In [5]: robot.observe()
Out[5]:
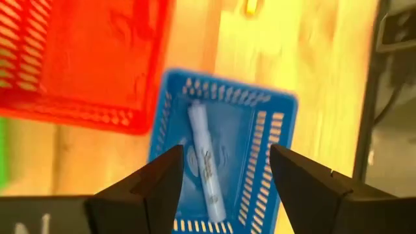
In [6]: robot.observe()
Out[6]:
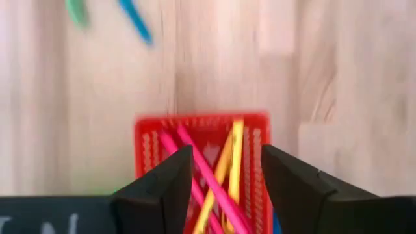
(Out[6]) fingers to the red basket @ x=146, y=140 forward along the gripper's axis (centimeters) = 6.9
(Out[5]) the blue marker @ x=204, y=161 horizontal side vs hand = left
